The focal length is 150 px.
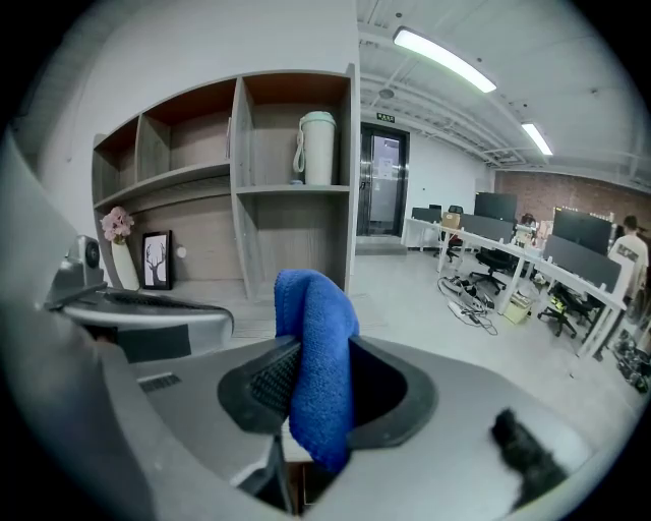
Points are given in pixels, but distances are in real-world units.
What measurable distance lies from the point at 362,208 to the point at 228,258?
297.4 cm

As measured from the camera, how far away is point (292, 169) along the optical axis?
1.274 ft

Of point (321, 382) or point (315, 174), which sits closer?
point (321, 382)

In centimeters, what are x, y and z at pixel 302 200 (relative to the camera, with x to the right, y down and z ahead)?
(-7.8, -17.2, 42.6)

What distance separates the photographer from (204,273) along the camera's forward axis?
44.9cm

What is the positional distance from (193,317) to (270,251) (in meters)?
0.412

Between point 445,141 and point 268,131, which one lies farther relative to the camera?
point 445,141

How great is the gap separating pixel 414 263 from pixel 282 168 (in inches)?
110.23

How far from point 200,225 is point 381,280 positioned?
6.537 feet

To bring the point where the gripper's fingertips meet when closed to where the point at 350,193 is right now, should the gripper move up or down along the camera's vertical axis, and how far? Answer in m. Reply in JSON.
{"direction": "up", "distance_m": 0.195}

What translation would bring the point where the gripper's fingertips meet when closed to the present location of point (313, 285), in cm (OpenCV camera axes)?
(-0.5, -3.4, 1.0)

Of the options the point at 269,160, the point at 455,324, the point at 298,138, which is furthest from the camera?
the point at 455,324

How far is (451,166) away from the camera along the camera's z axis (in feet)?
8.802

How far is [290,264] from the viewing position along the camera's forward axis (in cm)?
48.4

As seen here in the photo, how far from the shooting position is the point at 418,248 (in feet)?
10.875

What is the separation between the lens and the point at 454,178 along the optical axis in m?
2.785

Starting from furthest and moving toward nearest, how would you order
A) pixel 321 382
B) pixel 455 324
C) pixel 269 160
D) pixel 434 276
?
pixel 434 276, pixel 455 324, pixel 269 160, pixel 321 382

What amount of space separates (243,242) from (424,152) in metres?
3.934

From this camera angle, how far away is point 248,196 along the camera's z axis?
1.127 ft

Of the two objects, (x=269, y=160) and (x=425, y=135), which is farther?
(x=425, y=135)

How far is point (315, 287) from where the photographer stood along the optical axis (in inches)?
4.51

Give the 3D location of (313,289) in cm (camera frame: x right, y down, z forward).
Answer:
(-1.2, 2.2, 11.3)

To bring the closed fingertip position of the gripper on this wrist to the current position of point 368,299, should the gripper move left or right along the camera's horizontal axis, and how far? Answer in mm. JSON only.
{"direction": "right", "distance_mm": 112}

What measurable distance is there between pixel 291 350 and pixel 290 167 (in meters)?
0.446

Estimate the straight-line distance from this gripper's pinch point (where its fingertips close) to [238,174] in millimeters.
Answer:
346

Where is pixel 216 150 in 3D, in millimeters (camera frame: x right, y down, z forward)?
(-327, -318, 326)

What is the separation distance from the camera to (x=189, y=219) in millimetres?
381
